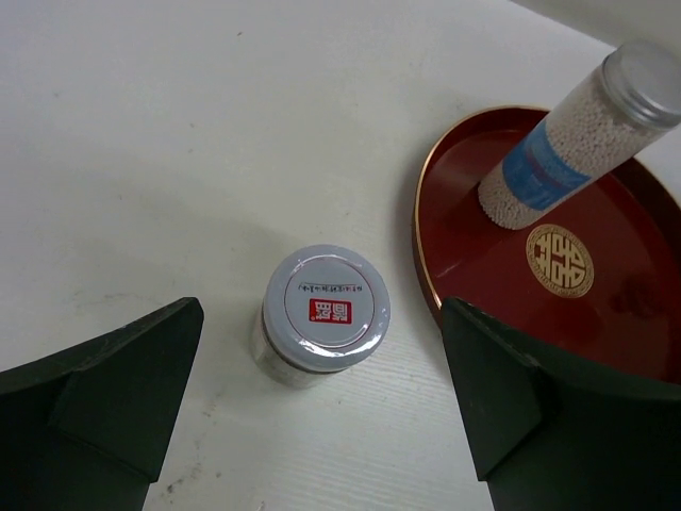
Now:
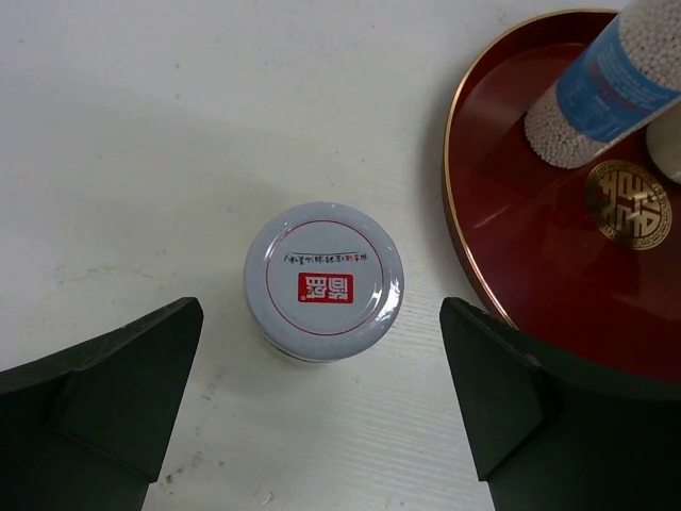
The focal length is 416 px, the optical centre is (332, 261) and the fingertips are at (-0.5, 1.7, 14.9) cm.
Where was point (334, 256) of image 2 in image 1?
[337, 286]
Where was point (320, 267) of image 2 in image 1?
[326, 295]
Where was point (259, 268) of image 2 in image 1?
[278, 293]
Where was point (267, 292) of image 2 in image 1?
[285, 312]
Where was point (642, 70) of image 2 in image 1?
[563, 159]
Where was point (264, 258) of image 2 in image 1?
[283, 285]
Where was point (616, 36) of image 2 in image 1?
[544, 133]
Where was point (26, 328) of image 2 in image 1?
[43, 346]
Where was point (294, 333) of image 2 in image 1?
[305, 345]
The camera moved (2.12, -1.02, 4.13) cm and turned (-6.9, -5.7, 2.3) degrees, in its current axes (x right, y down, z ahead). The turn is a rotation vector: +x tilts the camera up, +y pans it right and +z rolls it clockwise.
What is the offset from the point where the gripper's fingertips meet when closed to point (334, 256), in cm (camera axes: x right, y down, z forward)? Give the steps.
Match in image 1: (337, 286)
Lens distortion: small
Without the rotation = (337, 286) rotated by (6.9, 5.7, -2.3) degrees = (379, 235)
Parallax in x = 379 − 334 = 45 px
Pixels from centre = 379 − 332 = 47 px
Depth = (focal length × move right − pixels from centre × move ahead) ÷ parallax = (416 × 2.12 − 47 × 4.13) ÷ 45 = (881.92 − 194.11) ÷ 45 = 687.81 ÷ 45 = 15.3 cm
Right of the camera = (x − centre x) × depth ÷ focal length = (334 − 332) × 15.3 ÷ 416 = 0.1 cm
Down from the camera = (y − centre y) × depth ÷ focal length = (256 − 261) × 15.3 ÷ 416 = -0.2 cm
Offset = (right, down, depth) − fingertips = (0.1, -0.2, 15.3) − (-0.5, 1.7, 14.9) = (0.6, -1.9, 0.4) cm
Between the fingers? no
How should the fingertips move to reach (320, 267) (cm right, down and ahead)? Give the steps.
Match in image 1: (326, 295)
Lens distortion: small
Without the rotation = (326, 295) rotated by (6.9, 5.7, -2.3) degrees = (368, 244)
Parallax in x = 368 − 320 = 48 px
Pixels from centre = 368 − 332 = 36 px
Depth = (focal length × move right − pixels from centre × move ahead) ÷ parallax = (416 × 2.12 − 36 × 4.13) ÷ 48 = (881.92 − 148.68) ÷ 48 = 733.24 ÷ 48 = 15.3 cm
Right of the camera = (x − centre x) × depth ÷ focal length = (320 − 332) × 15.3 ÷ 416 = -0.4 cm
Down from the camera = (y − centre y) × depth ÷ focal length = (267 − 261) × 15.3 ÷ 416 = 0.2 cm
Offset = (right, down, depth) − fingertips = (-0.4, 0.2, 15.3) − (-0.5, 1.7, 14.9) = (0.1, -1.5, 0.4) cm
Between the fingers? maybe
